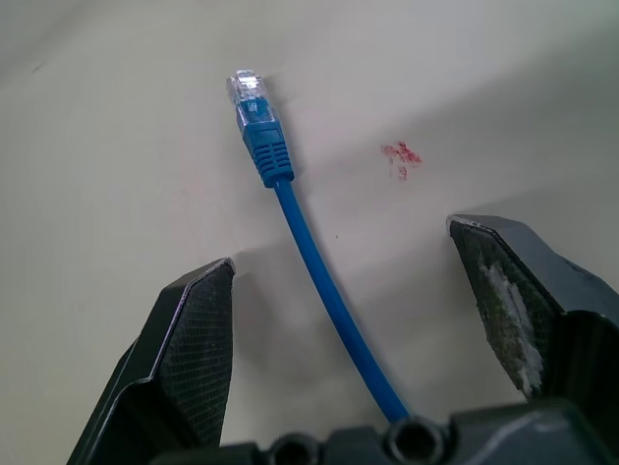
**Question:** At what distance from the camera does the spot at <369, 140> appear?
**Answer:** Approximately 116 millimetres.

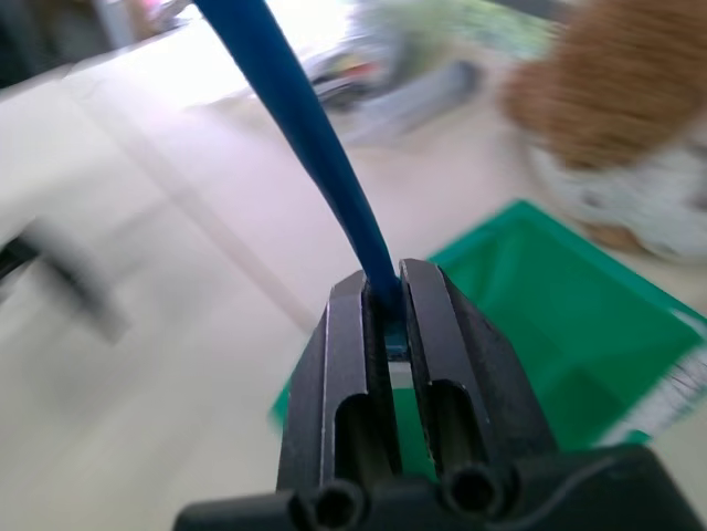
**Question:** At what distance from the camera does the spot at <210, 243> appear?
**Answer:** Approximately 311 millimetres.

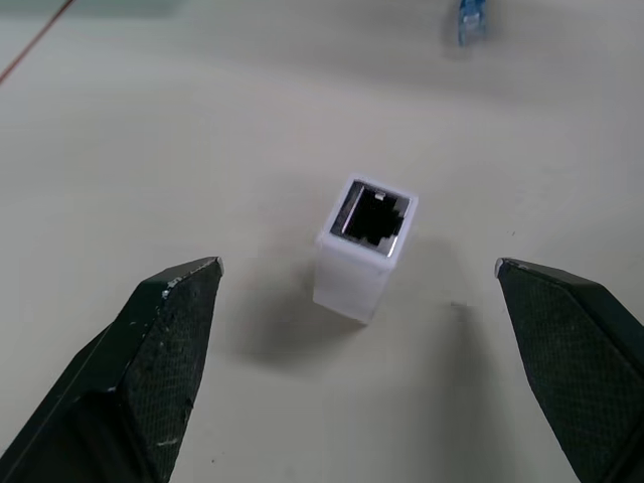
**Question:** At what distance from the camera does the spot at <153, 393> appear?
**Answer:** Approximately 63 millimetres.

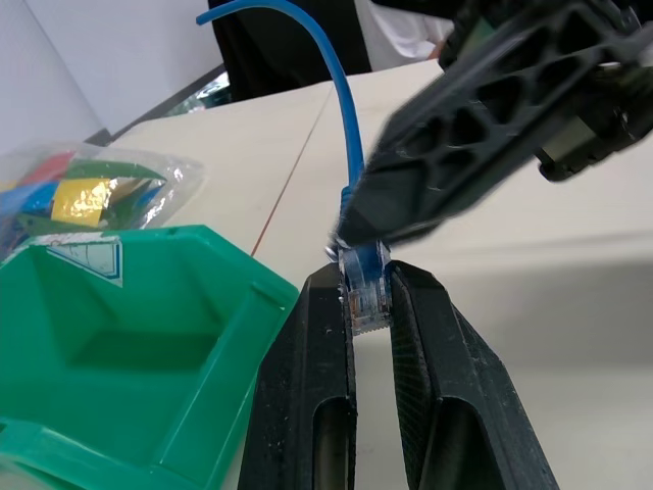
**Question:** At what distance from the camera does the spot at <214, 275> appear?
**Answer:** Approximately 198 millimetres.

